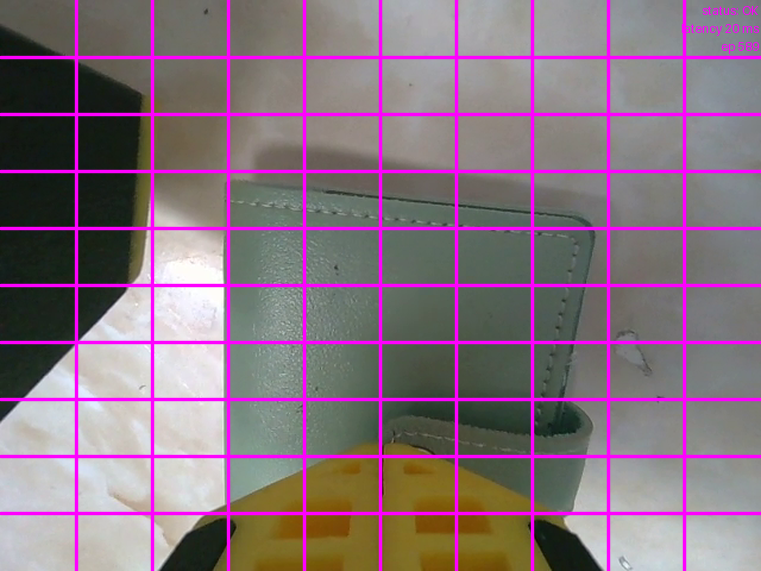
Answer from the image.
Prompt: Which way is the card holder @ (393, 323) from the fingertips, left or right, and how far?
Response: 0.2 cm to the right

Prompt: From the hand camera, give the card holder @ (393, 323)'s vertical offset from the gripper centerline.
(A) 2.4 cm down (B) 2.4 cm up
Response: (B) 2.4 cm up

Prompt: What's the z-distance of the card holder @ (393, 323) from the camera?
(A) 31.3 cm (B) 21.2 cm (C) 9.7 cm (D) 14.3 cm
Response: (C) 9.7 cm

